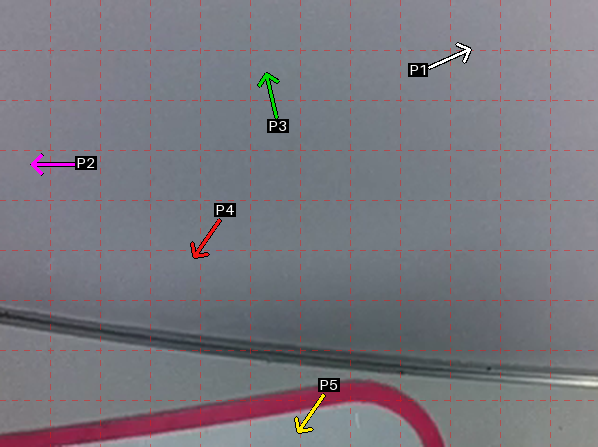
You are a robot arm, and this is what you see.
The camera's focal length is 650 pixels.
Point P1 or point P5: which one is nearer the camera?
For point P1 versus point P5, closer to the camera is point P5.

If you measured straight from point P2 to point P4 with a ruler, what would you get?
The Euclidean distance from point P2 to point P4 measures 0.222 meters.

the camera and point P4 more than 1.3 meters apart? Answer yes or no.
no

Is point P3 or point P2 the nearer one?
Weighing point P3 against point P2 for camera distance, the nearer is point P3.

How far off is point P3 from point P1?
In the real scene, point P1 and point P3 are separated by 0.165 meters, point to point.

